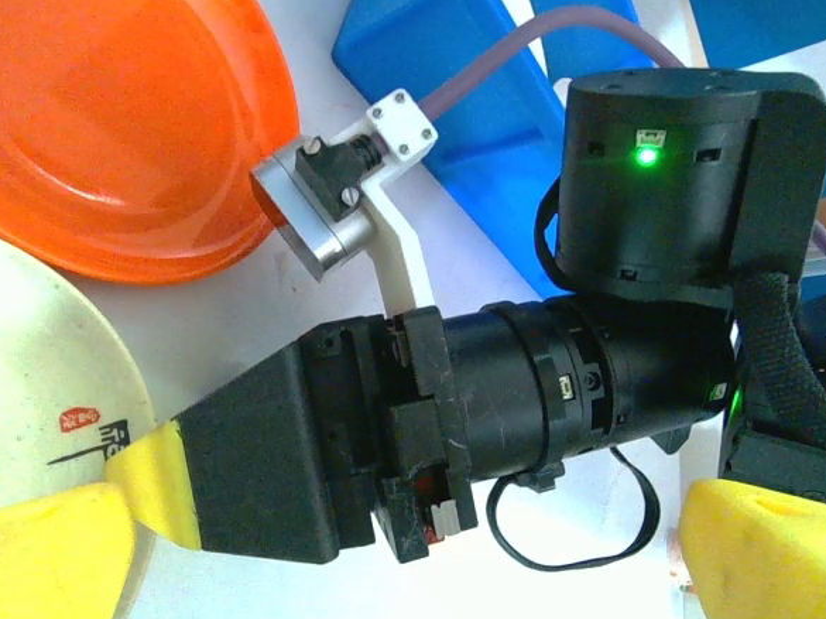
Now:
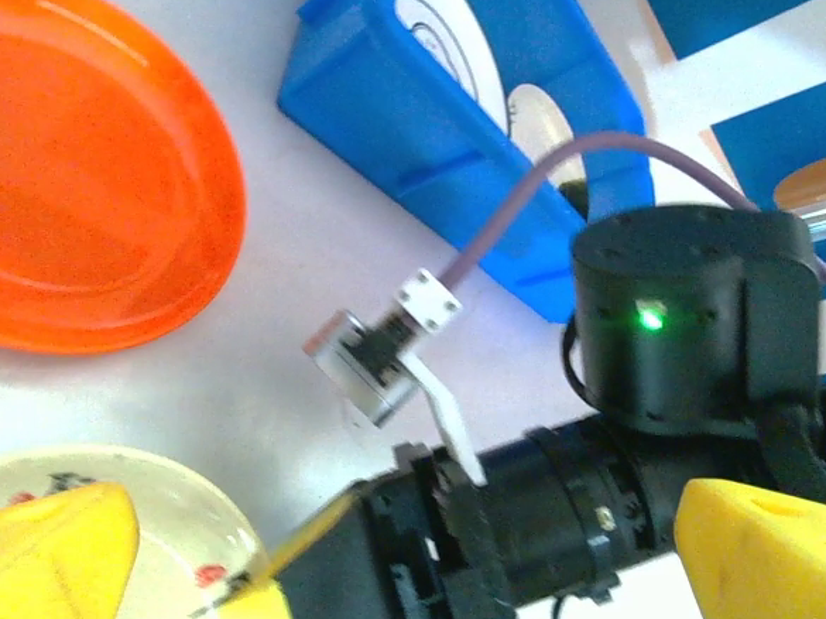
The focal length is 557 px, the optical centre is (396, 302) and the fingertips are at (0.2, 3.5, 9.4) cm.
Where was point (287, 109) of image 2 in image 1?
[341, 64]
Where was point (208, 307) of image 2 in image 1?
[252, 254]
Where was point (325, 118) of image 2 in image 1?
[381, 76]
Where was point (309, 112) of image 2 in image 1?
[365, 69]
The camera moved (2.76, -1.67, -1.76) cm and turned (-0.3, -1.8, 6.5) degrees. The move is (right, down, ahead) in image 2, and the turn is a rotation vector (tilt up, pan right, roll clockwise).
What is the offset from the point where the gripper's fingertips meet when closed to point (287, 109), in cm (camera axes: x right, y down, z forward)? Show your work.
Same point in image 1: (341, 64)
Lens distortion: small
Corrected for the turn = (341, 64) rotated by (0.3, 1.8, -6.5) degrees = (332, 68)
Disparity in x = 332 - 287 = 45 px
Pixels from centre = 332 - 396 = -64 px
Depth = (focal length * move right - pixels from centre * move ahead) / disparity = (557 * 2.76 - (-64) * (-1.76)) / 45 = (1537.32 - 112.64) / 45 = 1424.68 / 45 = 31.7 cm
Right of the camera = (x - centre x) * depth / focal length = (287 - 396) * 31.7 / 557 = -6.2 cm
Down from the camera = (y - centre y) * depth / focal length = (109 - 302) * 31.7 / 557 = -11.0 cm
From the fingertips = (right, down, depth) - fingertips = (-6.2, -11.0, 31.7) - (0.2, 3.5, 9.4) = (-6.4, -14.5, 22.3) cm
Would the fingertips close on that exact spot? no
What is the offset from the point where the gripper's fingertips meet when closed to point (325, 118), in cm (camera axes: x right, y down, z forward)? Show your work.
Same point in image 1: (381, 76)
Lens distortion: small
Corrected for the turn = (381, 76) rotated by (0.3, 1.8, -6.5) degrees = (373, 75)
Disparity in x = 373 - 325 = 48 px
Pixels from centre = 373 - 396 = -23 px
Depth = (focal length * move right - pixels from centre * move ahead) / disparity = (557 * 2.76 - (-23) * (-1.76)) / 48 = (1537.32 - 40.48) / 48 = 1496.84 / 48 = 31.2 cm
Right of the camera = (x - centre x) * depth / focal length = (325 - 396) * 31.2 / 557 = -4.0 cm
Down from the camera = (y - centre y) * depth / focal length = (118 - 302) * 31.2 / 557 = -10.3 cm
From the fingertips = (right, down, depth) - fingertips = (-4.0, -10.3, 31.2) - (0.2, 3.5, 9.4) = (-4.2, -13.8, 21.8) cm
Would the fingertips close on that exact spot? no
